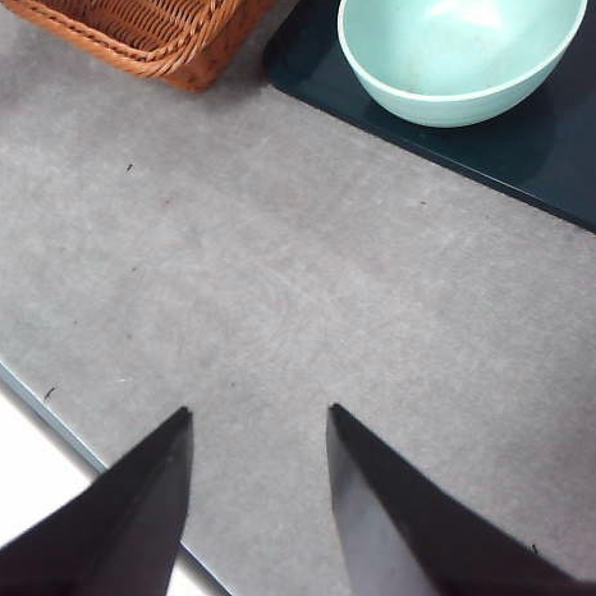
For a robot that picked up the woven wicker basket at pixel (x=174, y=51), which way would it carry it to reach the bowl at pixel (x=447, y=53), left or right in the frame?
right
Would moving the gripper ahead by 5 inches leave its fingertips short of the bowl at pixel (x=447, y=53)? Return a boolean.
true
